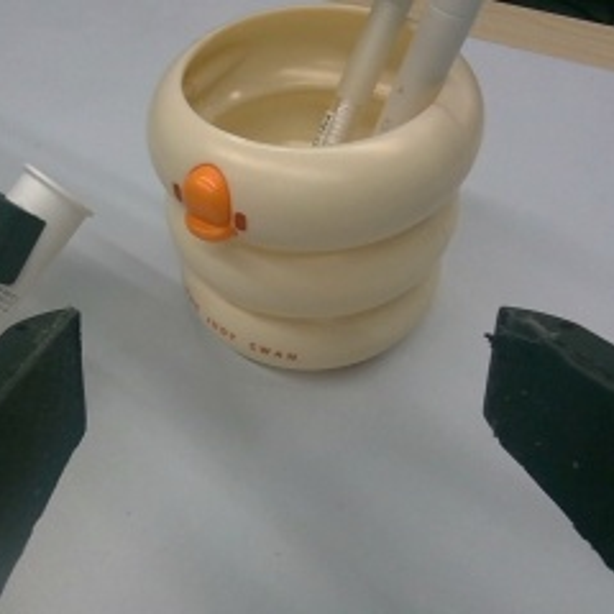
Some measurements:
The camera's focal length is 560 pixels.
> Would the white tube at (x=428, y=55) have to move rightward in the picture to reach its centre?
no
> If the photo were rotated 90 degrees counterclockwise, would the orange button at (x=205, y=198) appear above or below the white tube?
below
